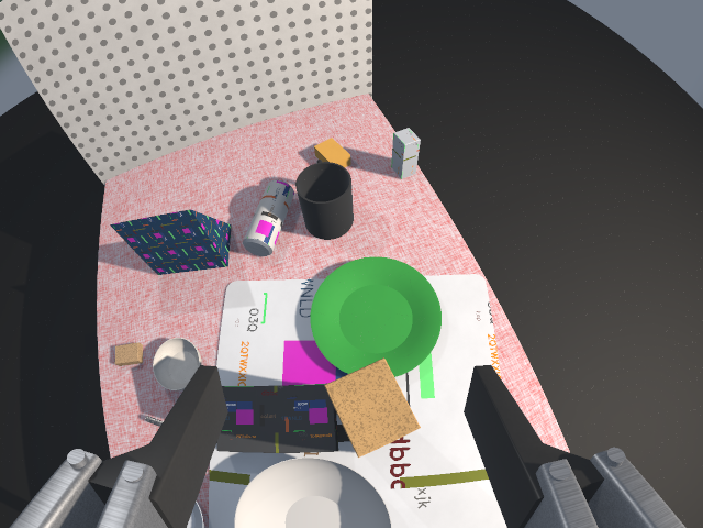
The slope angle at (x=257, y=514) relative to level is 37°.
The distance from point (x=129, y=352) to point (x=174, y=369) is 9.2 centimeters.
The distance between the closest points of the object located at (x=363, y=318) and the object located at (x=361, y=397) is 1.7 centimeters.
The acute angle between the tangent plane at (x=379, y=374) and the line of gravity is 90°.
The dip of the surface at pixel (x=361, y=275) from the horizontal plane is 21°.
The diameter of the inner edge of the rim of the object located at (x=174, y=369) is 8.1 centimeters.
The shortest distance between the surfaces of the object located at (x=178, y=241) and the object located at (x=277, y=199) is 3.5 centimeters.
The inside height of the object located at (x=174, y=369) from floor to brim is 2.5 centimeters.
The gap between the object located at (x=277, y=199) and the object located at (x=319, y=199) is 2.7 centimeters.
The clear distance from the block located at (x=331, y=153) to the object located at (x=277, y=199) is 9.2 centimeters.
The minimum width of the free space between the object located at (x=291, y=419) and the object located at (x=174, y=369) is 4.4 centimeters.
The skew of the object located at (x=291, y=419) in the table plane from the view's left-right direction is 4°.
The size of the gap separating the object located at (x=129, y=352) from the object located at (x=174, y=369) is 4.2 centimeters.
